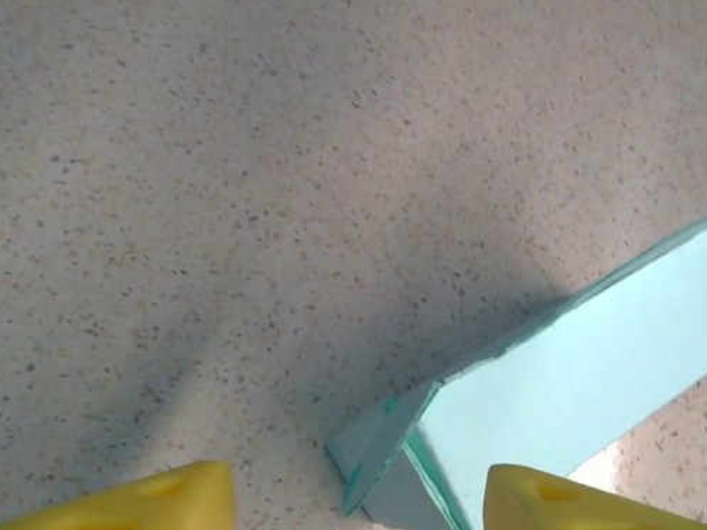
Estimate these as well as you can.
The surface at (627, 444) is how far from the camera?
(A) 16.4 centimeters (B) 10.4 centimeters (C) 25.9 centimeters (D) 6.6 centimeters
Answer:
C
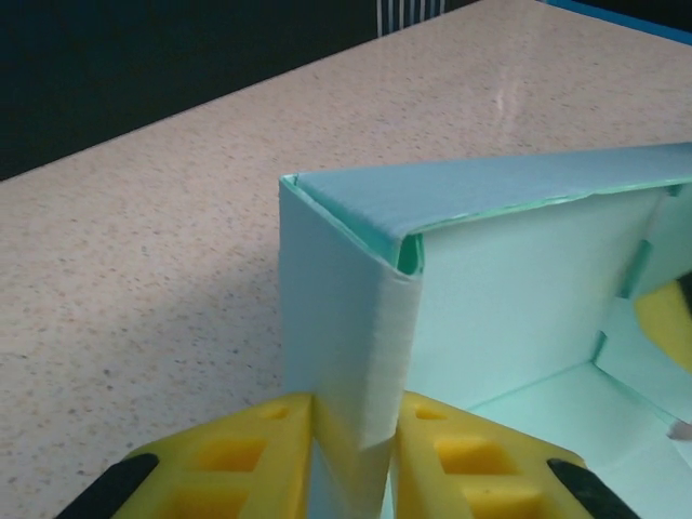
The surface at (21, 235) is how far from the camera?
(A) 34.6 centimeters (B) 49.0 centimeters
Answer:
A
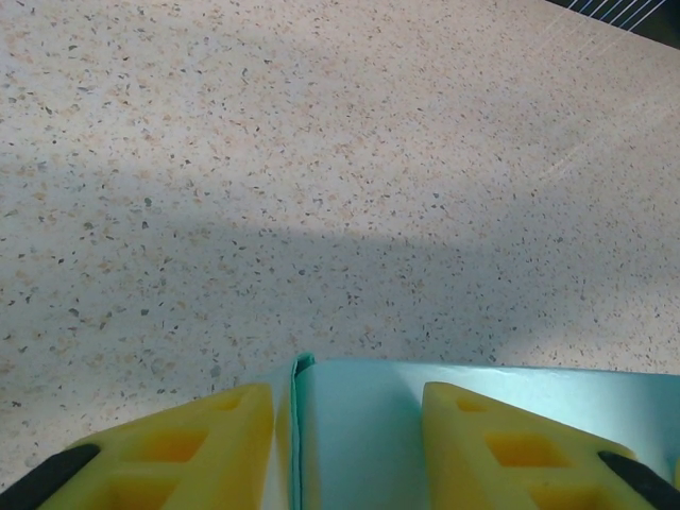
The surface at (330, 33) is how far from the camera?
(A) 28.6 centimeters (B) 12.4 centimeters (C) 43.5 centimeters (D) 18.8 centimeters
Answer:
A
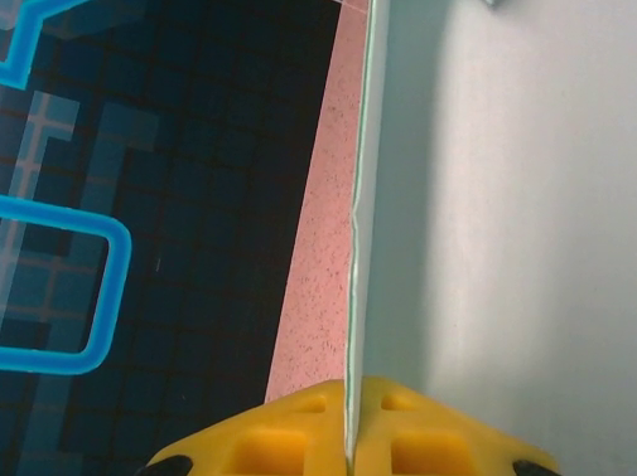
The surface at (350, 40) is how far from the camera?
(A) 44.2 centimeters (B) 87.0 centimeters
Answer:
A
